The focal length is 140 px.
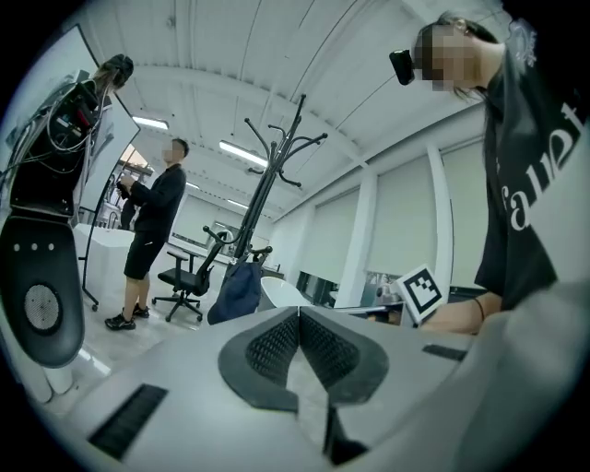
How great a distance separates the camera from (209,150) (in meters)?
2.793

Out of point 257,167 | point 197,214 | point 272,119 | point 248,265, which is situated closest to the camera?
point 248,265

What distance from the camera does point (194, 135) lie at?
7.715ft

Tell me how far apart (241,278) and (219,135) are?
10.658ft

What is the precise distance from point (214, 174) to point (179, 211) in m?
2.085

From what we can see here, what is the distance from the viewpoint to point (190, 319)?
50.77 inches

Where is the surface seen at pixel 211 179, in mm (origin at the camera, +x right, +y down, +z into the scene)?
(-3056, -2047, 4342)

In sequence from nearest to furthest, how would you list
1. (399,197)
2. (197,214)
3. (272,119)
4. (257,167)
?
1. (399,197)
2. (272,119)
3. (257,167)
4. (197,214)

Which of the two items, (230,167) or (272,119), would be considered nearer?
(272,119)

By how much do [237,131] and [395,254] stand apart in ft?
10.343

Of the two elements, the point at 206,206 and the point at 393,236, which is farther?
the point at 206,206

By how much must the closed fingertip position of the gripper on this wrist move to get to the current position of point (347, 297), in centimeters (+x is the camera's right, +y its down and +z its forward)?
(58.0, 66.4, 139.7)

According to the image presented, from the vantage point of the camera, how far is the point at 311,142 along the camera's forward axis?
49.3 centimetres

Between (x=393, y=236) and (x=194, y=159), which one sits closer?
(x=393, y=236)

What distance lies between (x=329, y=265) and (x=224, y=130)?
3.230 meters

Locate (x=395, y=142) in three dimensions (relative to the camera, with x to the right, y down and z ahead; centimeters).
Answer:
(124.3, -118.1, 133.5)

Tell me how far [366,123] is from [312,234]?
2370 millimetres

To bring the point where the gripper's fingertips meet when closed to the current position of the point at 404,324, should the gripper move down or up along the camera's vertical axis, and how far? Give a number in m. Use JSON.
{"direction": "down", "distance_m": 0.063}

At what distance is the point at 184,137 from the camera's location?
2422 millimetres

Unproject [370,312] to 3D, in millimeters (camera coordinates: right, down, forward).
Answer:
(107, 111, 176)

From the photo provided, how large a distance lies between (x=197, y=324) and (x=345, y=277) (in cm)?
188.5

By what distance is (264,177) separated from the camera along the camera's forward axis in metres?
0.518

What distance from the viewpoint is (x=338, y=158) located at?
2.212 meters

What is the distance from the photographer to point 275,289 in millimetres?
2099

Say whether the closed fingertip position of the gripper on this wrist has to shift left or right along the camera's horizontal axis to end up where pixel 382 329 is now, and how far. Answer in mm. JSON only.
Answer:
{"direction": "right", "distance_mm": 46}

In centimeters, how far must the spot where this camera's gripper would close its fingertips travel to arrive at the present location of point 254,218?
42.7

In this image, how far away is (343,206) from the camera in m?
2.536
